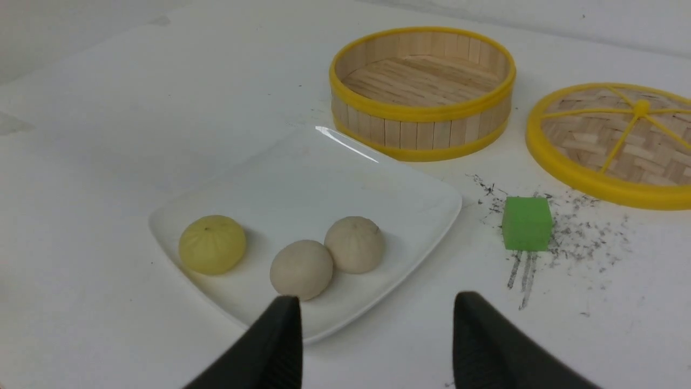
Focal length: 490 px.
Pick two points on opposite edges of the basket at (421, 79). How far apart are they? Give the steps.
Real span ≈ 20.2 cm
Edges: (332, 94), (511, 94)
Span in pixels = 511 - 332 = 179 px
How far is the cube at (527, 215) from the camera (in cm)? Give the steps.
Real span ≈ 4.8 cm
Edges: (527, 197), (527, 250)
Span in pixels = 250 - 197 = 53 px
Depth = focal length × real span / span in pixels = 490 × 4.8 / 53 = 44.4 cm
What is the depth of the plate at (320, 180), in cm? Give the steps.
Real span ≈ 23.7 cm
Edges: (205, 296), (410, 167)
Span in pixels = √((410 - 205)² + (296 - 167)²) = 242 px
Depth = focal length × real span / span in pixels = 490 × 23.7 / 242 = 48.0 cm
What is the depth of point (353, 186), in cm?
51.7
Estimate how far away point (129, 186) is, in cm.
54.9
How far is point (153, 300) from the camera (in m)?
0.421
